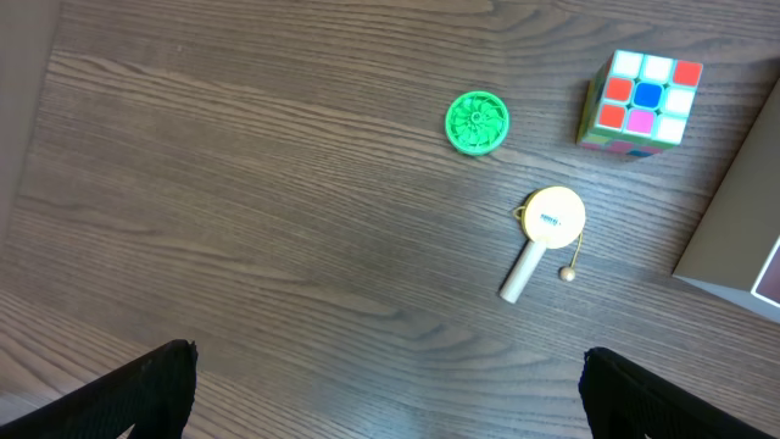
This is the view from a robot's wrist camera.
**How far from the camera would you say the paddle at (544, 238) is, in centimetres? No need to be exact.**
32 centimetres

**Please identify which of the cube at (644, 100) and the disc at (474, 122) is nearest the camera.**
The cube

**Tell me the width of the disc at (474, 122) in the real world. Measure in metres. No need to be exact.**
0.05 metres

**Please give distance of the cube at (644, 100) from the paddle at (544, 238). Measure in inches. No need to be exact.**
5 inches

